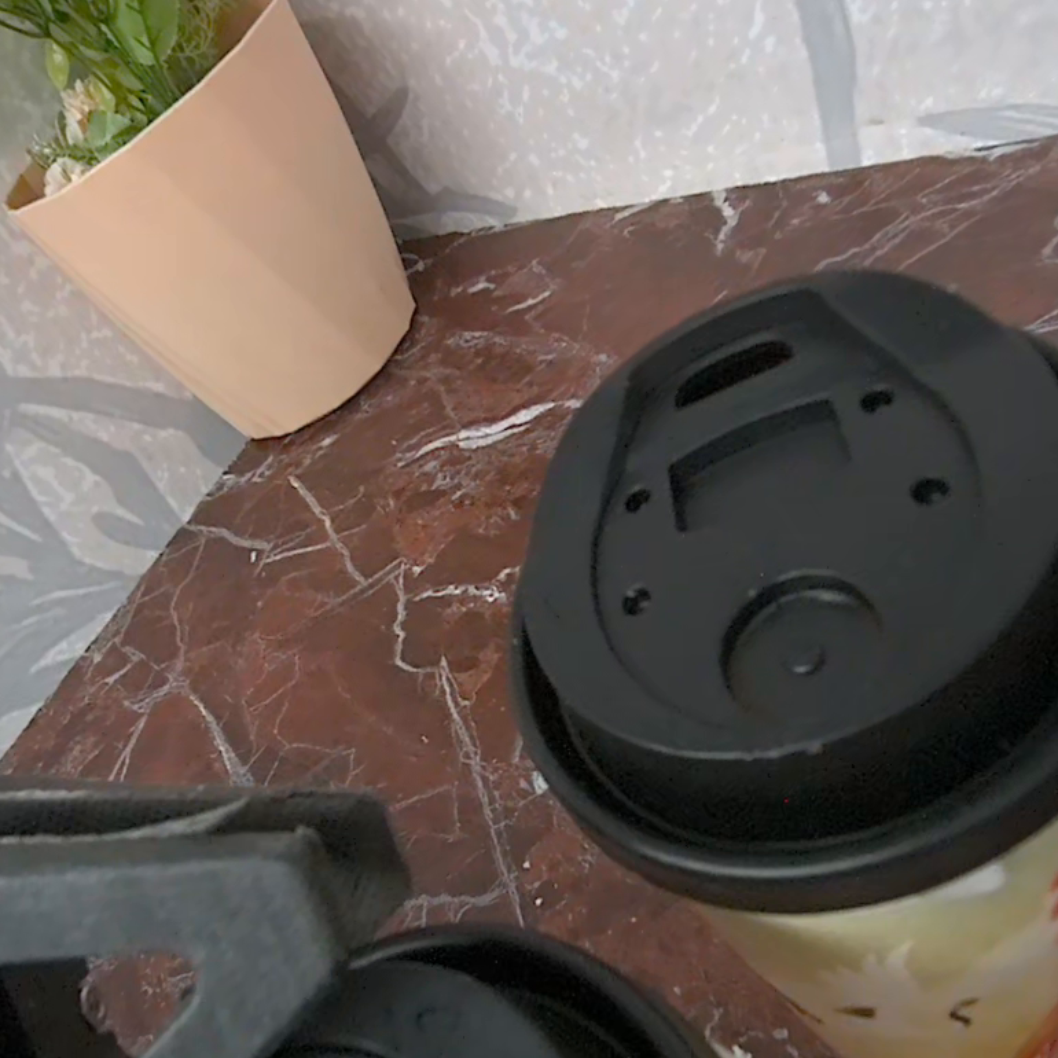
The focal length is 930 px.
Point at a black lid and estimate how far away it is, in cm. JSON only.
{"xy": [847, 602], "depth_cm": 11.2}
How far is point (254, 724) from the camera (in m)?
0.462
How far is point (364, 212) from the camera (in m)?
0.578
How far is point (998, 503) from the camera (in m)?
0.104
